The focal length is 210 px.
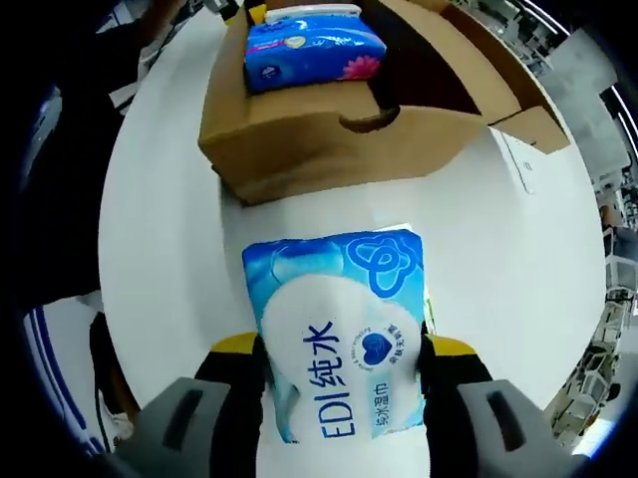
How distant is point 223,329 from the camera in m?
0.147

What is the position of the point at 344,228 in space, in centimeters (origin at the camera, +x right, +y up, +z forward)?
(0.7, 1.1, 16.3)

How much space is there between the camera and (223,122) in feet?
0.309

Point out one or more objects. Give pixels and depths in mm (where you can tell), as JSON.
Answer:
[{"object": "soft wipes pack", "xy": [339, 334], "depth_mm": 71}, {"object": "shoe box", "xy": [329, 129], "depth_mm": 85}, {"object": "white tabletop", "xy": [518, 269]}]

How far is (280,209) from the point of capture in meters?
0.162

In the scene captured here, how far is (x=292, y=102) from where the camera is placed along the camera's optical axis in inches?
6.76

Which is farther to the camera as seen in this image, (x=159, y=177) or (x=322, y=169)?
(x=159, y=177)

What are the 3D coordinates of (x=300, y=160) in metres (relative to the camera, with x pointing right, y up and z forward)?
(-0.019, 0.045, 0.108)

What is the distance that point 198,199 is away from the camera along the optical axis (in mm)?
159

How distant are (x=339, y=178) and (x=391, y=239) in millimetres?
77

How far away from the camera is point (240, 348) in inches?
3.18

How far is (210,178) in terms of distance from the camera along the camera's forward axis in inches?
6.40

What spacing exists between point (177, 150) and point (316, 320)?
0.745 ft

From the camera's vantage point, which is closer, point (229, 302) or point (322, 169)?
point (322, 169)

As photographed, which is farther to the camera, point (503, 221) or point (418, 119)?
point (503, 221)

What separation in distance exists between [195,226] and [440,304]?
8.82 inches

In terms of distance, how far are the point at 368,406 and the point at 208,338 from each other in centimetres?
14.5

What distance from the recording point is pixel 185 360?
13.8 cm
